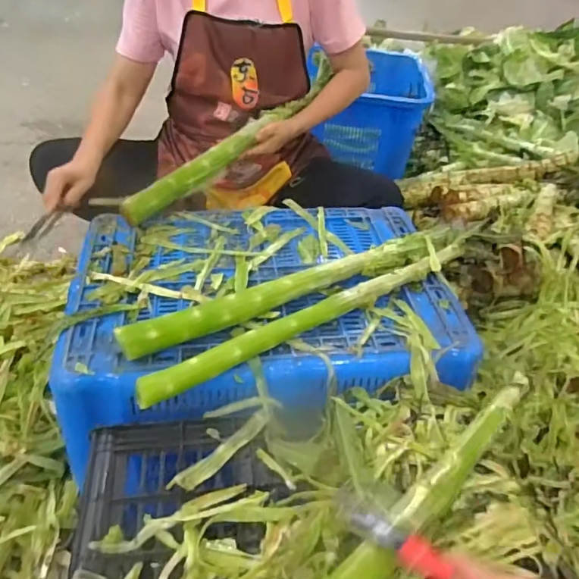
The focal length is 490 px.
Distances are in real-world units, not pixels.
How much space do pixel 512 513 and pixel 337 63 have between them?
88.1 cm

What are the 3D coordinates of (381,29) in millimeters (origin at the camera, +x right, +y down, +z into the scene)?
(410, -1158, 2181)

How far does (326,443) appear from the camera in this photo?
0.579 meters

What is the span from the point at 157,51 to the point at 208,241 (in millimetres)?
473

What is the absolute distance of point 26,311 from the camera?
967mm

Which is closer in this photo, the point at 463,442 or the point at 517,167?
the point at 463,442

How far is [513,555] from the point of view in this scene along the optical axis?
50.2 cm

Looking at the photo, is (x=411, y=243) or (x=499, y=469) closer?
(x=499, y=469)

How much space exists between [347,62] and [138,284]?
0.658 meters

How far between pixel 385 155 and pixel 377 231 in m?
0.745

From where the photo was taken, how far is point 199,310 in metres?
0.642

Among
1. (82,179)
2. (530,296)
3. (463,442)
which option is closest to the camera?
(463,442)

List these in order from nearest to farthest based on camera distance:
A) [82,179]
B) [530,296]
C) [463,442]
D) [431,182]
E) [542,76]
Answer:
[463,442] < [82,179] < [530,296] < [431,182] < [542,76]

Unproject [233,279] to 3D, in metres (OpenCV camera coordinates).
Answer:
(-0.085, -0.016, 0.752)

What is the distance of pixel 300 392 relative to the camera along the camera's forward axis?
2.080 ft

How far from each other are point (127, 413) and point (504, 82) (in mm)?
1766

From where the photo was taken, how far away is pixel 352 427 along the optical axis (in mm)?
582

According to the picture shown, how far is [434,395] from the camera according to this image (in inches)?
25.17

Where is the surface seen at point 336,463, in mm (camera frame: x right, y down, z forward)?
(53, 199, 561)

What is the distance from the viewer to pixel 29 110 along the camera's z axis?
1869 mm

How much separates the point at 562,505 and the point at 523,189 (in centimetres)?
80.0

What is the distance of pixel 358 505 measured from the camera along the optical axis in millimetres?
536

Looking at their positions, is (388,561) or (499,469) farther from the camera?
(499,469)
